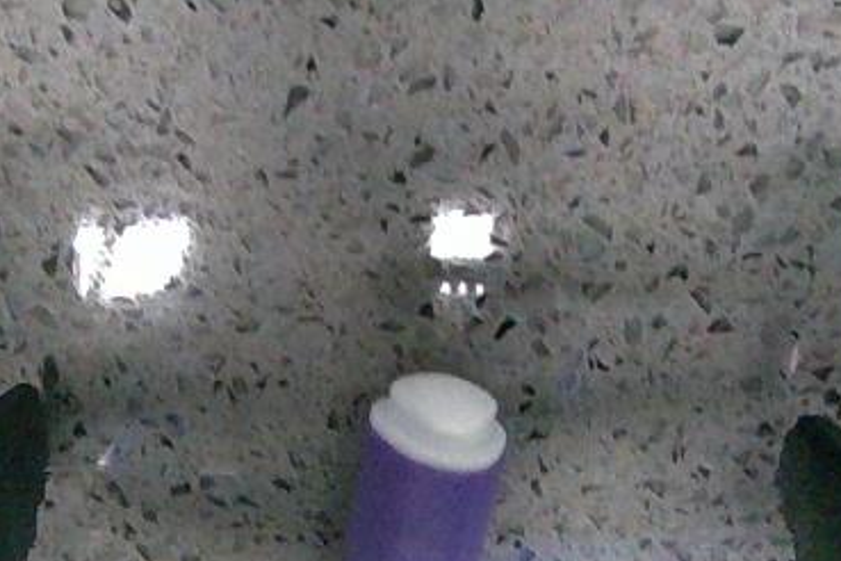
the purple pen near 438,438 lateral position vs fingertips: 3 millimeters right
